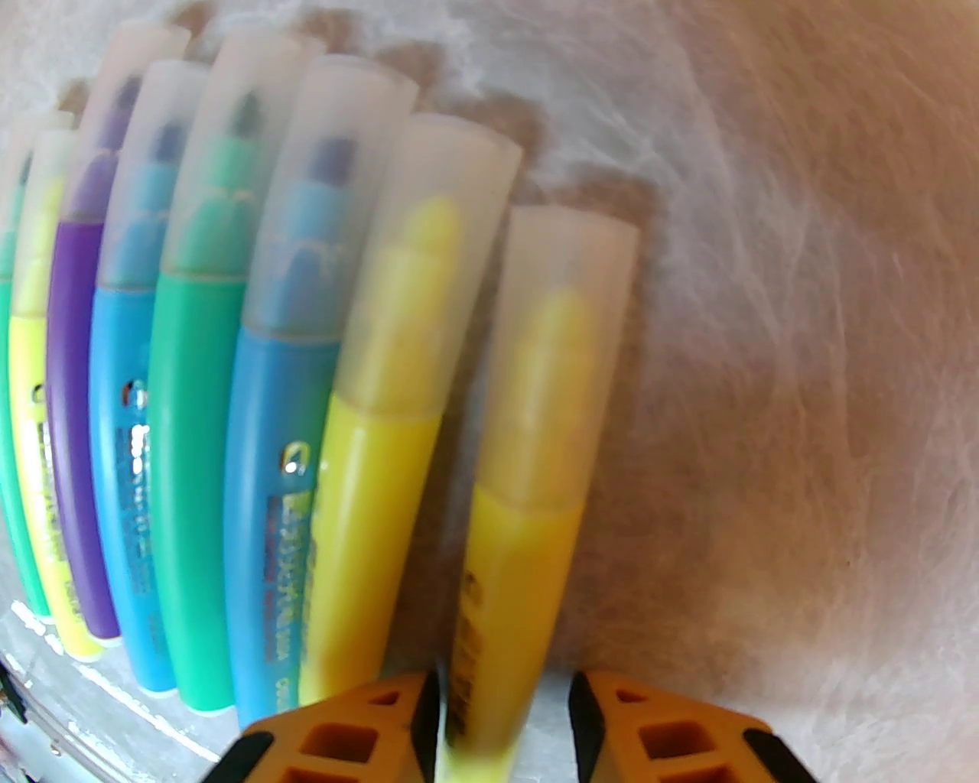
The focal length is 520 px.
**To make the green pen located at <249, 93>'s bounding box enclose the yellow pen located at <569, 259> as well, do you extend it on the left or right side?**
Right

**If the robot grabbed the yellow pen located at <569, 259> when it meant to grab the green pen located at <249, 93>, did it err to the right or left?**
Right

